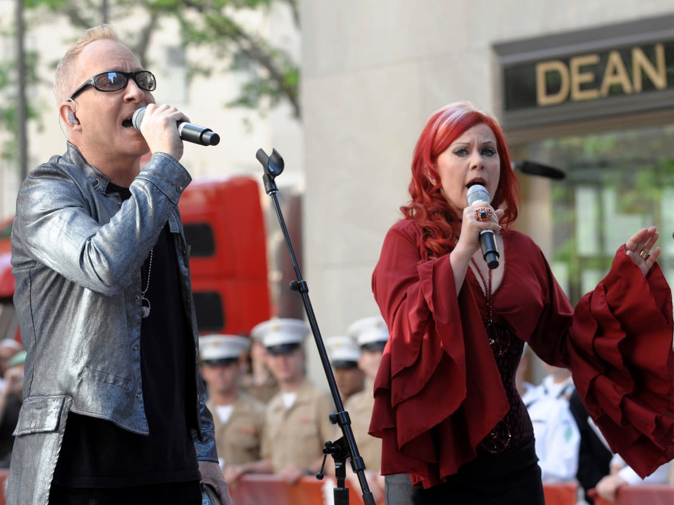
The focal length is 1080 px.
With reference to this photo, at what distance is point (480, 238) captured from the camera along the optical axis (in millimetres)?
3063

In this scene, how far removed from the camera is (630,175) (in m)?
13.2

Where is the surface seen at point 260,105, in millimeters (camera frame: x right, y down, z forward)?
(-2005, -3878, 28364)

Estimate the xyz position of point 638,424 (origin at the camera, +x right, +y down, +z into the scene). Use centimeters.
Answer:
(96, 55, 344)

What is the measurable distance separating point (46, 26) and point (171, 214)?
1189 inches

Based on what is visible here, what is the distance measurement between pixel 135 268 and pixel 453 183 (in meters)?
1.23

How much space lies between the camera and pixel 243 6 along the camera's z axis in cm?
2112

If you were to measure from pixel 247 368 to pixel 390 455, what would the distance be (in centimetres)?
1019

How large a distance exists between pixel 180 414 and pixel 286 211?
14.5 metres

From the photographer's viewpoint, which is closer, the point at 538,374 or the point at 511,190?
the point at 511,190

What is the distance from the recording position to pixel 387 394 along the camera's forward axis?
3308mm

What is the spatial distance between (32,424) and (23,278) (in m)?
0.41

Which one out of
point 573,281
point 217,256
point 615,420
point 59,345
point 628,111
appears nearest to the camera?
point 59,345

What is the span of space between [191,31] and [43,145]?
1334cm

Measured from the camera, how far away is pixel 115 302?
2.89 m

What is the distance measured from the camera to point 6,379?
33.7ft

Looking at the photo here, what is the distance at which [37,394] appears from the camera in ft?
9.39

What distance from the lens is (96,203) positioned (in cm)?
299

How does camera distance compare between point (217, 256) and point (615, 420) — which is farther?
point (217, 256)

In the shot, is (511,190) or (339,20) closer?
(511,190)

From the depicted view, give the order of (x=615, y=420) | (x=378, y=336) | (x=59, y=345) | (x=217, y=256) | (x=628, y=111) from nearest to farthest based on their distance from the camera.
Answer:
(x=59, y=345), (x=615, y=420), (x=378, y=336), (x=628, y=111), (x=217, y=256)

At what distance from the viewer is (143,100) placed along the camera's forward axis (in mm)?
3079

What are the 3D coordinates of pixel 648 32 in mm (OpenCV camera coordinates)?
(2728, -1933, 9476)
